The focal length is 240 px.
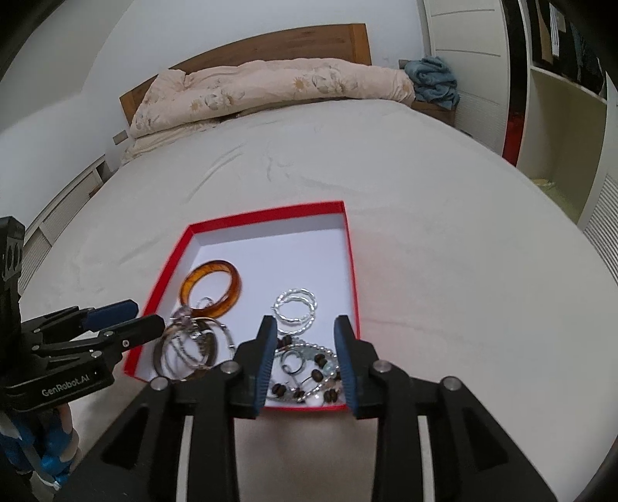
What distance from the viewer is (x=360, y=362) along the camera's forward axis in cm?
8.4

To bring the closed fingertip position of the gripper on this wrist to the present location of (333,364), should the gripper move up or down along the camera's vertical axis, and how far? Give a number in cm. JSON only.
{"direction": "down", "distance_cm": 4.1}

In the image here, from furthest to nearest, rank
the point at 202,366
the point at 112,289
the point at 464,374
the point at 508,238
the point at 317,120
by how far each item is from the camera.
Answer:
the point at 317,120 > the point at 112,289 > the point at 508,238 > the point at 202,366 > the point at 464,374

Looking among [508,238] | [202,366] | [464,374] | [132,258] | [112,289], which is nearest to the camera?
[464,374]

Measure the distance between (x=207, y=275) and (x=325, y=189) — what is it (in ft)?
0.705

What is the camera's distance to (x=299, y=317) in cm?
20.3

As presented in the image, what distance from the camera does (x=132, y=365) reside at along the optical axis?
161 mm

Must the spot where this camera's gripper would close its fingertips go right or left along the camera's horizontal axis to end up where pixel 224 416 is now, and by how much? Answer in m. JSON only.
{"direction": "left", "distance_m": 0.024}

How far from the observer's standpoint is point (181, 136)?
1.043 metres

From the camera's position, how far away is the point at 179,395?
6.5 centimetres

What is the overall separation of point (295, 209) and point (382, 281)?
0.121m

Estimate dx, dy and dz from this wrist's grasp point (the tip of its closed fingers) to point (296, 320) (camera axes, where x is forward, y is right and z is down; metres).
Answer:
(0.069, -0.009, 0.015)

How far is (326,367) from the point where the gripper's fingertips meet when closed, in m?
0.056

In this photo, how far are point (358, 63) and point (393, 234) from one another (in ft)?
5.031

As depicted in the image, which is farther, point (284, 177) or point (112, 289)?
point (284, 177)

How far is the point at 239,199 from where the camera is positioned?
14.90 inches

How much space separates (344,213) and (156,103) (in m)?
1.508

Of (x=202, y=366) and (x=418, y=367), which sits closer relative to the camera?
(x=418, y=367)

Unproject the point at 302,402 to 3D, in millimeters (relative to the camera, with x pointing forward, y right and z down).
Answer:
(150, -2, 103)

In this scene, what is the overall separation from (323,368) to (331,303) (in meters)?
0.061

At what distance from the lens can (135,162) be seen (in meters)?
0.980

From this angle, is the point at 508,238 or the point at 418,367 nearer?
the point at 418,367

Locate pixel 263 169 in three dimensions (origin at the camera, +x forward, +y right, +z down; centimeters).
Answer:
(45.3, -8.5, -18.4)

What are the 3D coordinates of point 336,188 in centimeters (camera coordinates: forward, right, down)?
(35.2, 4.7, -11.0)

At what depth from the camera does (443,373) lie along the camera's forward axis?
0.146 m

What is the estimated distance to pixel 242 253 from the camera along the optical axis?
10.75 inches

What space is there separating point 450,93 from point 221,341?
5.415 feet
